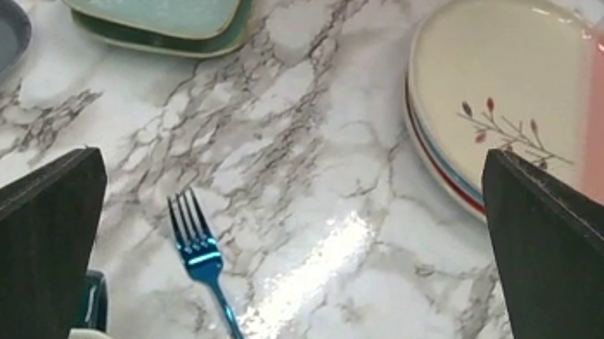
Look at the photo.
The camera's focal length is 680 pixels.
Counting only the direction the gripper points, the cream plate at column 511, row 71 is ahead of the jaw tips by 26.5 cm.
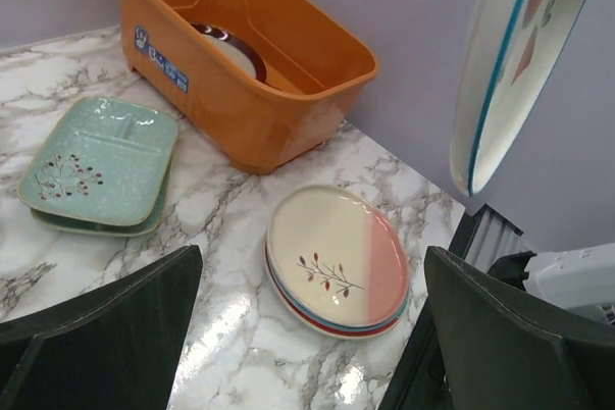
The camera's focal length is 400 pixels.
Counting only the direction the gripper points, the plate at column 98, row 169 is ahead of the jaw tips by 26.3 cm.
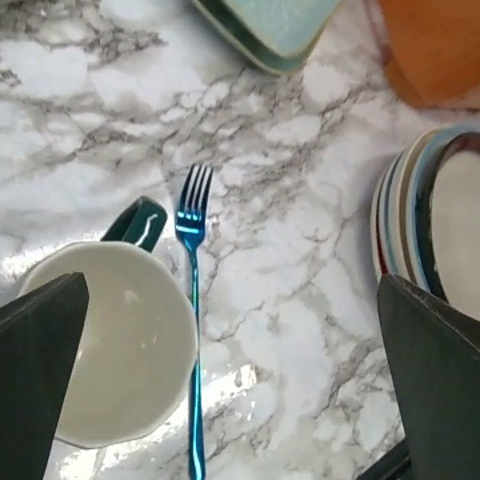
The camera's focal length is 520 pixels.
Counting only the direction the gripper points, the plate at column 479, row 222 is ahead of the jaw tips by 25.1 cm.
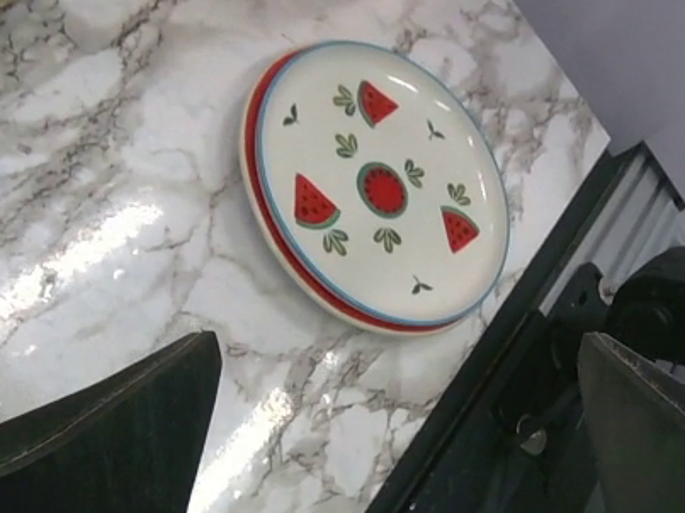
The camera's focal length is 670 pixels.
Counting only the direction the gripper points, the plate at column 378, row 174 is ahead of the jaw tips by 26.2 cm.
